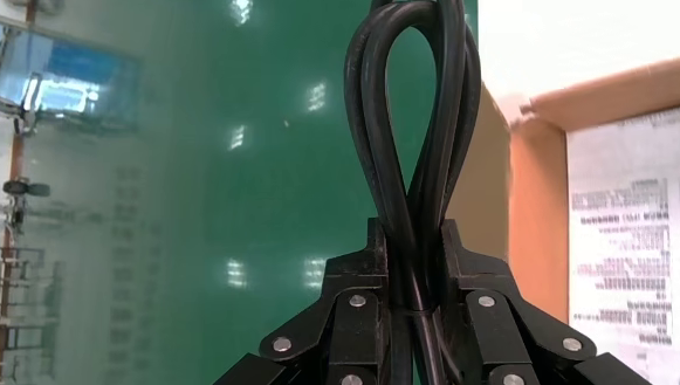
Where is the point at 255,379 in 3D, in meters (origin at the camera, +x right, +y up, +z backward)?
(-0.016, -0.035, -0.096)

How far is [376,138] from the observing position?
14.6 centimetres

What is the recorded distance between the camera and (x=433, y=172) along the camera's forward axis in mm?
147

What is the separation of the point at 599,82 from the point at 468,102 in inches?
6.97

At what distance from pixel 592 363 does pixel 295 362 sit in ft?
0.194

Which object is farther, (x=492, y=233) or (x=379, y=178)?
(x=492, y=233)

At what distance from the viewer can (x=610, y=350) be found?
29.7 centimetres

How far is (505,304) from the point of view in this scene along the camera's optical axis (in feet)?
0.373

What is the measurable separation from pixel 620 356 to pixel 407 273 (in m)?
0.223

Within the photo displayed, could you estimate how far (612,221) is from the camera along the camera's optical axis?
307mm

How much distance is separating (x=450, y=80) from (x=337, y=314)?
71 millimetres

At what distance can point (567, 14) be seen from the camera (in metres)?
0.349

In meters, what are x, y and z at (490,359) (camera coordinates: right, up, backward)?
(0.029, -0.032, -0.095)

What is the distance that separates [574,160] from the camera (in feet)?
1.088

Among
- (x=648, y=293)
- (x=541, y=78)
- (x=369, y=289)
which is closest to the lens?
(x=369, y=289)

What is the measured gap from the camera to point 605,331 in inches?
11.86

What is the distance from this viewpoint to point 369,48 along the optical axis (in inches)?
5.63

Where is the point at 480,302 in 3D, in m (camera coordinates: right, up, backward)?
(0.033, -0.026, -0.116)

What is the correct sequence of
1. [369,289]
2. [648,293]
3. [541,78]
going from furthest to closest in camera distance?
1. [541,78]
2. [648,293]
3. [369,289]

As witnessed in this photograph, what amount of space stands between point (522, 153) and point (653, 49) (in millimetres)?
100

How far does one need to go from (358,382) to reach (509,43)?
351 mm

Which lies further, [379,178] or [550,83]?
[550,83]

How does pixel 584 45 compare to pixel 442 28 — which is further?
pixel 584 45
